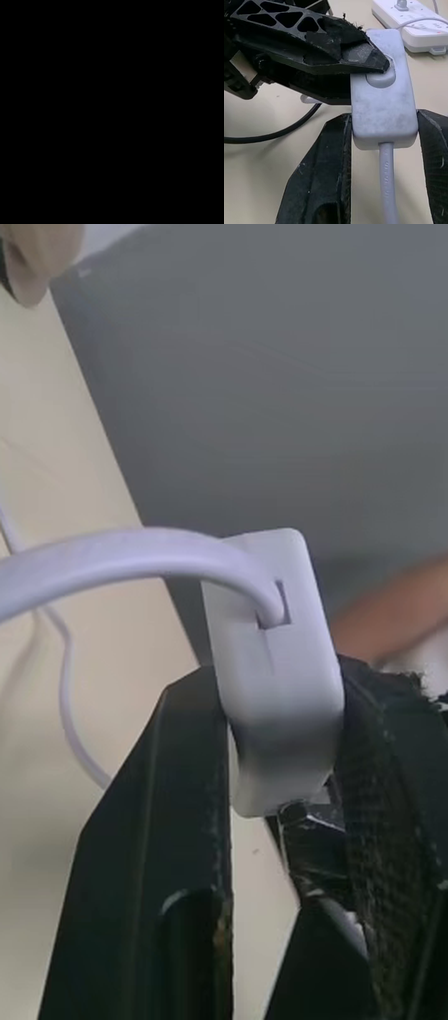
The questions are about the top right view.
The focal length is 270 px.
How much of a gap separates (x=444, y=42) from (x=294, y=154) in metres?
0.266

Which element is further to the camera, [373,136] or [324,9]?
[324,9]

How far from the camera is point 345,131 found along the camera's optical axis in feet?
0.272

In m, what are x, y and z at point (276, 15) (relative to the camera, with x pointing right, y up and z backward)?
(-0.025, 0.041, -0.112)

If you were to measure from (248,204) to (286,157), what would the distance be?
4.9cm

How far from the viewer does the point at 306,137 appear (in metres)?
0.258

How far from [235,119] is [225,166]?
0.055 meters

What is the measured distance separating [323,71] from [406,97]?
36mm

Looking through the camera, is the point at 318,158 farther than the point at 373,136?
No

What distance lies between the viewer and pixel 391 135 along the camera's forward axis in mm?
94

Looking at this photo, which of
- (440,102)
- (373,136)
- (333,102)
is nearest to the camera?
(373,136)

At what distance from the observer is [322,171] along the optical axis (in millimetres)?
68

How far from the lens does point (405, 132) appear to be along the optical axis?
3.67 inches

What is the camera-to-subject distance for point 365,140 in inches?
3.75

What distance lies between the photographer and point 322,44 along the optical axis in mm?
105

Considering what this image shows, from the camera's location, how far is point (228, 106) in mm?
284

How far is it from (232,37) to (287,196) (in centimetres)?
8.3

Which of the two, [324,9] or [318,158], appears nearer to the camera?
[318,158]

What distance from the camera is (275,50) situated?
0.368 feet

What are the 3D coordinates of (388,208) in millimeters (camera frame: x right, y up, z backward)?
(17, -31, -87)

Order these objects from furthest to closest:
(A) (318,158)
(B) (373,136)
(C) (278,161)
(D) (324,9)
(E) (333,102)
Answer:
1. (C) (278,161)
2. (D) (324,9)
3. (E) (333,102)
4. (B) (373,136)
5. (A) (318,158)

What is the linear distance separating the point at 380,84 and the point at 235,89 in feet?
0.251

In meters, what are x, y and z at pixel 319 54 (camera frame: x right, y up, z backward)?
(-0.007, 0.023, -0.107)
